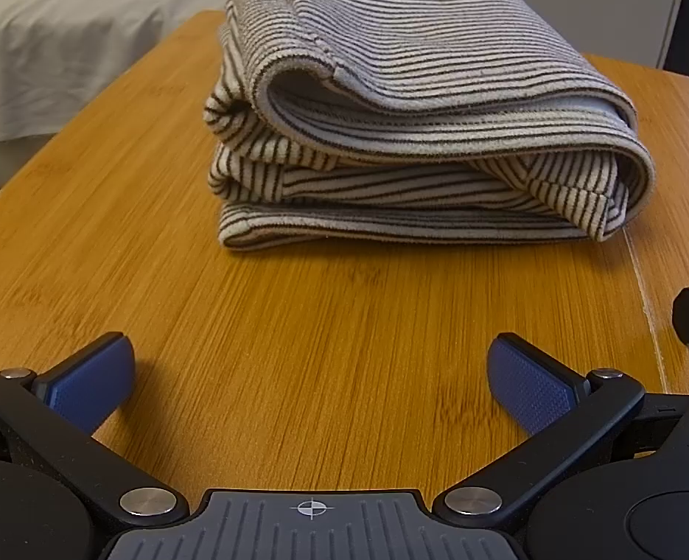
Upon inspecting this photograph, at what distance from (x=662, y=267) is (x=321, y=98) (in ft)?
0.493

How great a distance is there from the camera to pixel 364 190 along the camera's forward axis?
182 millimetres

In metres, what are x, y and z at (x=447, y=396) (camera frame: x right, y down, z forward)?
(0.030, 0.034, 0.157)

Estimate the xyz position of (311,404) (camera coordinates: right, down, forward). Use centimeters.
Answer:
(-0.9, 3.5, 15.3)

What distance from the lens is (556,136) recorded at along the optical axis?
0.166 metres

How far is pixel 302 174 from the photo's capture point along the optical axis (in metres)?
0.178

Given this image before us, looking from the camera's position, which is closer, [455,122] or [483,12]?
[455,122]

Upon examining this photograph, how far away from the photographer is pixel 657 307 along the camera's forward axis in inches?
7.16

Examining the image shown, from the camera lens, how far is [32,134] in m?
0.798

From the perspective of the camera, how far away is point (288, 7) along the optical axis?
0.164 m

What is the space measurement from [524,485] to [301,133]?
11.2cm

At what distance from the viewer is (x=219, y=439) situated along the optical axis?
143 millimetres

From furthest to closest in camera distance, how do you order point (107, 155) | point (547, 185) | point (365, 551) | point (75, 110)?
point (75, 110) → point (107, 155) → point (547, 185) → point (365, 551)

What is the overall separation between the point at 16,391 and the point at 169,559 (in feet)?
0.164

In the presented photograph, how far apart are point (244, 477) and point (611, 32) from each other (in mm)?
668

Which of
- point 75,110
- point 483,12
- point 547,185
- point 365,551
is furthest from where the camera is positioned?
point 75,110

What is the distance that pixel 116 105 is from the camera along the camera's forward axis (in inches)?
10.66

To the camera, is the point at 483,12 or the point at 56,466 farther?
the point at 483,12

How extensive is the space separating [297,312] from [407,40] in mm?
102

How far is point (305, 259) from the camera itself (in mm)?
194

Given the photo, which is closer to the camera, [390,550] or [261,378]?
[390,550]

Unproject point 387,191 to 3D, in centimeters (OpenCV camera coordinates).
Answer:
(1.5, -3.0, 18.3)

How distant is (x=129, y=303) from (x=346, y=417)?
81 mm
